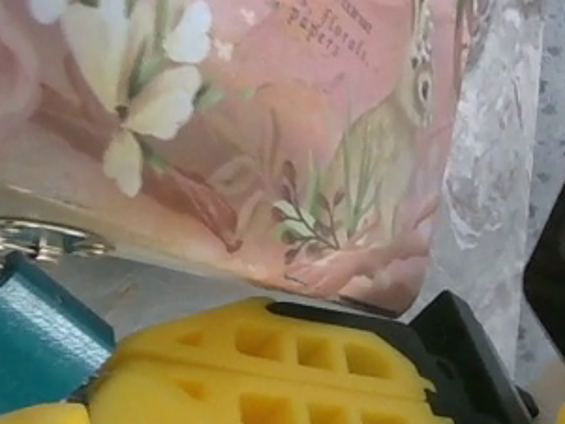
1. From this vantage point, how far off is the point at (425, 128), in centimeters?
18.6 cm
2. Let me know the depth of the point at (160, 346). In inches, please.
5.5 in
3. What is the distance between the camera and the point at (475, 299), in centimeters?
51.7 cm
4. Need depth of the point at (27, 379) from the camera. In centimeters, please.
12.5 cm
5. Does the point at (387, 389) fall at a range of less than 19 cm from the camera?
Yes
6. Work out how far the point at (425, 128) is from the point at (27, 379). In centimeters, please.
11.1 cm
